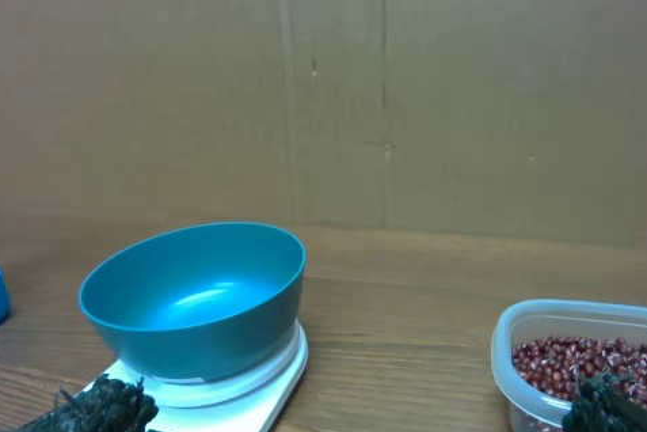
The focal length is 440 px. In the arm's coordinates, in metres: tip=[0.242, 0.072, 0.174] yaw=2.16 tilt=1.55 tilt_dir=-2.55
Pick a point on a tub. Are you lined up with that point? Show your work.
Tub: at (513, 333)
Spot straight below the gripper: below the image
Gap right in the image ≈ 0.105 m
Gap up in the image ≈ 0.185 m
Image right, in the arm's axes = (cos(yaw), sin(yaw)) = (cos(2.16), sin(2.16)) = (-0.556, 0.831)
Image up, in the arm's axes = (-sin(yaw), cos(yaw)) = (-0.831, -0.556)
Move = gap right · image right + gap up · image up = 0.105 · (-0.556, 0.831) + 0.185 · (-0.831, -0.556) = (-0.212, -0.016) m
New position = tip + move = (0.242, 0.072) + (-0.212, -0.016) = (0.030, 0.056) m
Distance to move = √((-0.212)² + (-0.016)²) = 0.213 m
Lined up (within 0.02 m)? 0.213 ≥ 0.02, so no
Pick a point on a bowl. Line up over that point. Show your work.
Bowl: at (194, 295)
Spot straight below the gripper: below the image
Gap right in the image ≈ -0.162 m
Gap up in the image ≈ 0.276 m
Image right, in the arm's axes = (cos(yaw), sin(yaw)) = (cos(2.16), sin(2.16)) = (-0.556, 0.831)
Image up, in the arm's axes = (-sin(yaw), cos(yaw)) = (-0.831, -0.556)
Move = gap right · image right + gap up · image up = -0.162 · (-0.556, 0.831) + 0.276 · (-0.831, -0.556) = (-0.139, -0.288) m
New position = tip + move = (0.242, 0.072) + (-0.139, -0.288) = (0.103, -0.216) m
Distance to move = √((-0.139)² + (-0.288)²) = 0.320 m
Lined up to begin with (within 0.02 m)? 0.320 ≥ 0.02, so no
